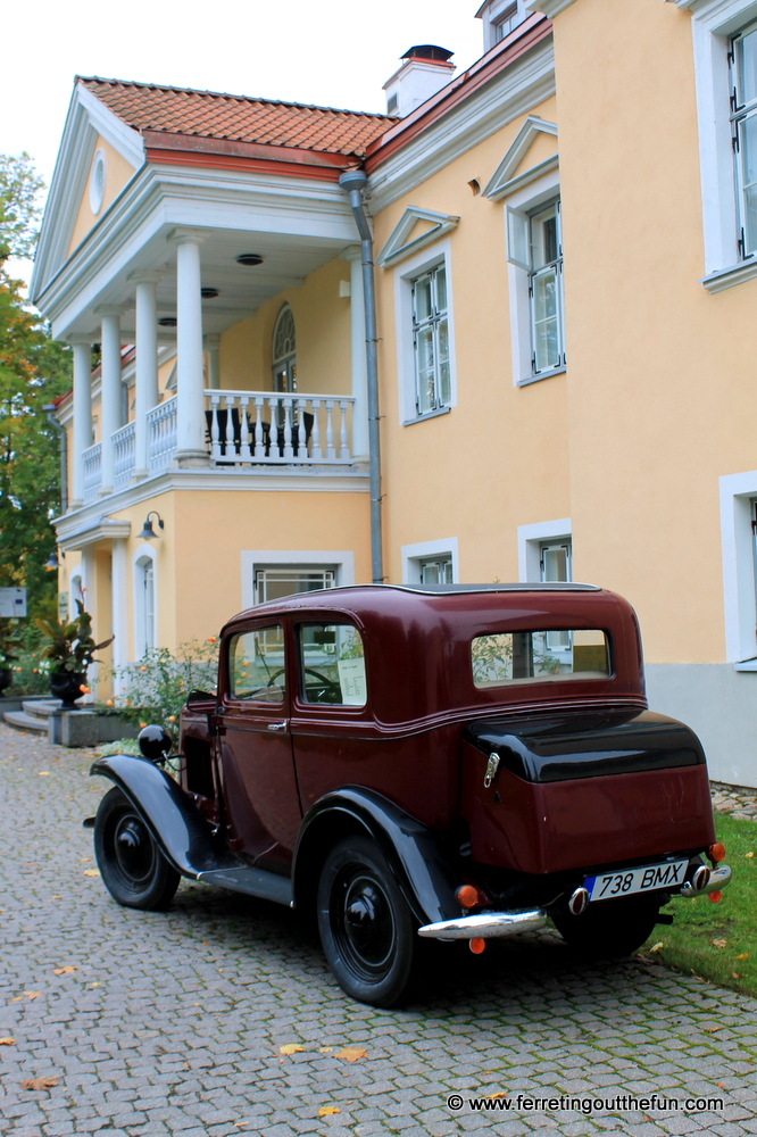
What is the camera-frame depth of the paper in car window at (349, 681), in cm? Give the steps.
Edge pixels: (350, 658), (355, 706)
Real size parallel to the image plane ~ 20.4 cm
Size in pixels = sqrt((355 - 350)**2 + (706 - 658)**2) = 48 px
Focal length ~ 1120 px
Distance = focal length * real size / size in pixels = 1120 * 20.4 / 48 = 476.0 cm
